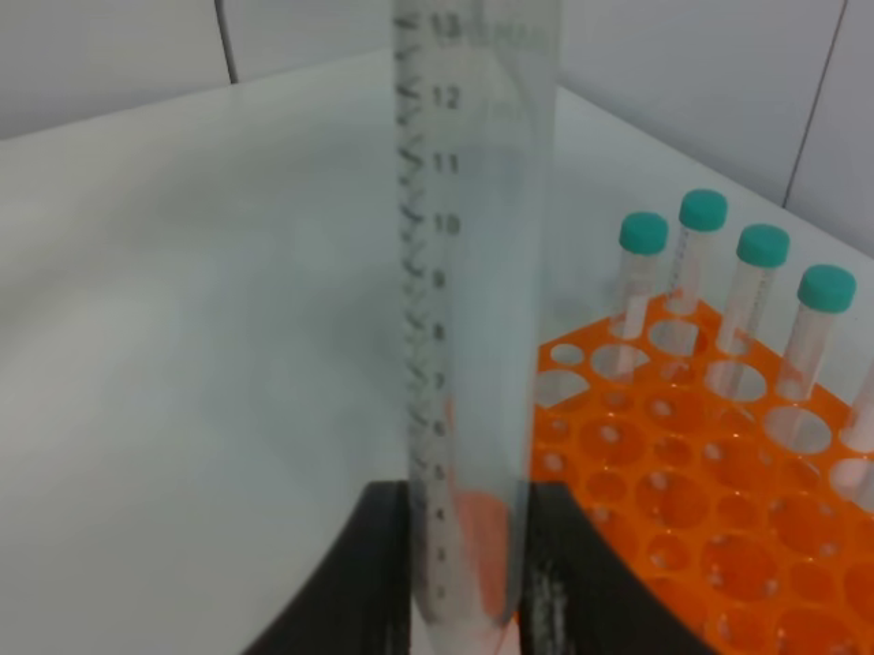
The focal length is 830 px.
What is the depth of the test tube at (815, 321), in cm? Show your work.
Physical span ≈ 6.8 cm
Endpoints: (790, 400), (834, 267)
Apparent span = √((834 − 790)² + (400 − 267)²) = 140 px
Distance = focal length × physical span ÷ apparent span = 830 × 6.8 ÷ 140 = 40.3 cm
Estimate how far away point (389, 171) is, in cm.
63.7
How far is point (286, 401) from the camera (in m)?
0.46
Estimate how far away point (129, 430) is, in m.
0.44
